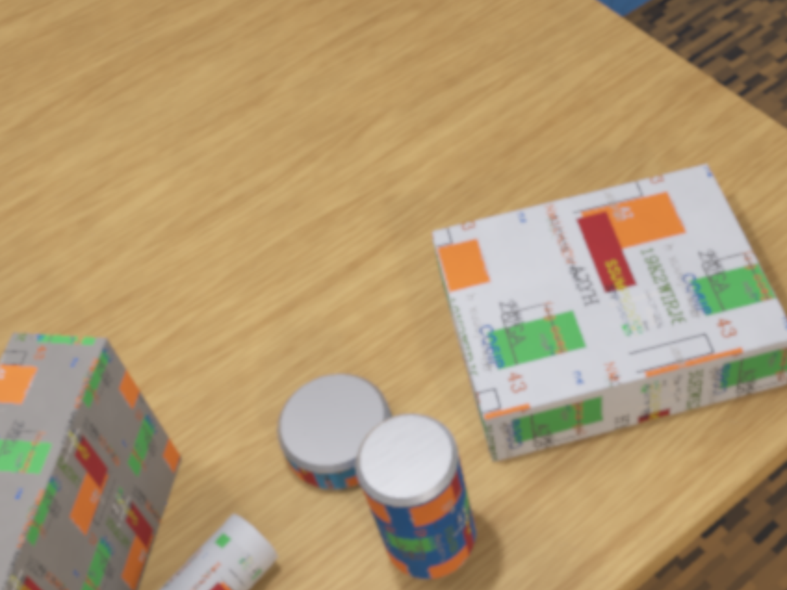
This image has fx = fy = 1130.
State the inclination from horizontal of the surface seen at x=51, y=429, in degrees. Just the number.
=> 0
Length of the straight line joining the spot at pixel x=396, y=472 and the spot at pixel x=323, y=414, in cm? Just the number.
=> 14.9
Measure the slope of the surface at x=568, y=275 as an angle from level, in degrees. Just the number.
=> 0
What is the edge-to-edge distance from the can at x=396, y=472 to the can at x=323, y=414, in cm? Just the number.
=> 3.3
